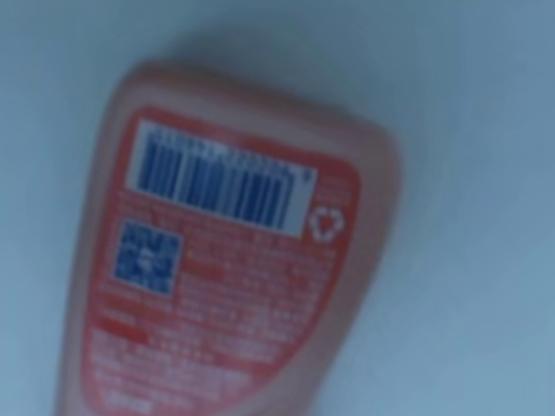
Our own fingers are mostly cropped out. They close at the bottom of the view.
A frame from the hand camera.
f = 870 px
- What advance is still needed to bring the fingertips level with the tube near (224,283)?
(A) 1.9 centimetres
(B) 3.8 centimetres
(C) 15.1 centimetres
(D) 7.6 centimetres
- B
